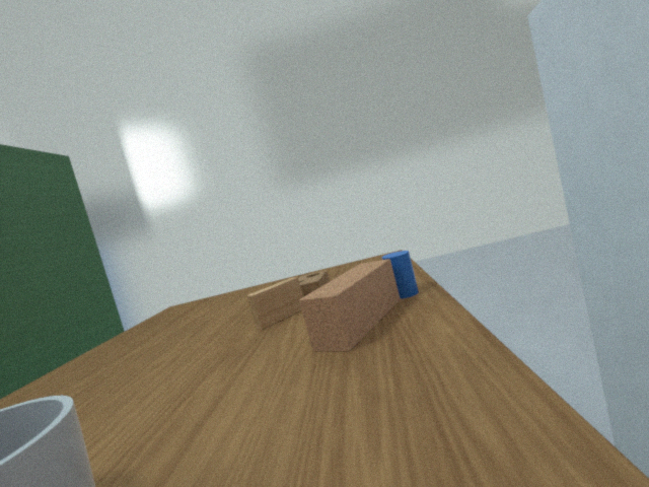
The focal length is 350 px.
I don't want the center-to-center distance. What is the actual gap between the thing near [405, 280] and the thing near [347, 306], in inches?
0.2 in
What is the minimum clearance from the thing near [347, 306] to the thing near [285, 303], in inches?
3.7 in
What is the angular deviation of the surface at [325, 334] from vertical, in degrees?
0°
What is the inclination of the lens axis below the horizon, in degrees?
5°
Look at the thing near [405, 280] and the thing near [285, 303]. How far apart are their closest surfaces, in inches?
4.6 in
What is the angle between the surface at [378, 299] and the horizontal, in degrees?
90°
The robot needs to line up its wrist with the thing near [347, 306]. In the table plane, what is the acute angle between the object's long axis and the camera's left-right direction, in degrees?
58°
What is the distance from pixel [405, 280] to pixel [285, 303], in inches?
6.0 in
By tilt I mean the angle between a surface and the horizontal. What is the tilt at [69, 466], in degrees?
87°
